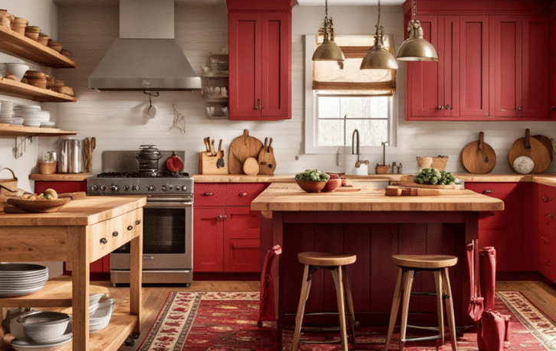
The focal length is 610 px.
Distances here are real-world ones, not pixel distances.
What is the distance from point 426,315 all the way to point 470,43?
315 centimetres

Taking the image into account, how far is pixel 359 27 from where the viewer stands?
646cm

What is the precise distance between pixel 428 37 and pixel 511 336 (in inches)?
124

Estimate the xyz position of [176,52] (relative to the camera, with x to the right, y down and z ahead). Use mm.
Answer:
(-1012, -1223, 6118)

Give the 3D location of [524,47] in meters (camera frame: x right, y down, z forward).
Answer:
(2.48, -1.29, 6.04)

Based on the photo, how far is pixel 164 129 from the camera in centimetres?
654

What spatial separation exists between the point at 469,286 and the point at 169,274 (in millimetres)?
2964

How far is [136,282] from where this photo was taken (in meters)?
4.09

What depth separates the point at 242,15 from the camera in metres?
6.12

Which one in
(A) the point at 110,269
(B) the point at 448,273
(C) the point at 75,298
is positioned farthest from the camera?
(A) the point at 110,269

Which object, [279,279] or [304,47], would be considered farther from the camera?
[304,47]

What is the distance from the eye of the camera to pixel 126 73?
5967 mm

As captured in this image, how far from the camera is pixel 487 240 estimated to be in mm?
5847

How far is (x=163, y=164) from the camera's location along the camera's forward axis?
652 centimetres

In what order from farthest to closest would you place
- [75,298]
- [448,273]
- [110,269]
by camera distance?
[110,269] → [448,273] → [75,298]

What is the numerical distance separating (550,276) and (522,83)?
1.95m

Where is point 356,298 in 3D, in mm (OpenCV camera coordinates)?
(536, 831, 4154)

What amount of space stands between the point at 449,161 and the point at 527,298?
5.83 ft

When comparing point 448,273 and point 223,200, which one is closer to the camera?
point 448,273

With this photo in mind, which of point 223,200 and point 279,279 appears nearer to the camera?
point 279,279

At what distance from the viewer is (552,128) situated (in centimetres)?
625

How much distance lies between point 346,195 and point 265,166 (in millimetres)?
2475

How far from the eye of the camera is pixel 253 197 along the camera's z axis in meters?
5.86
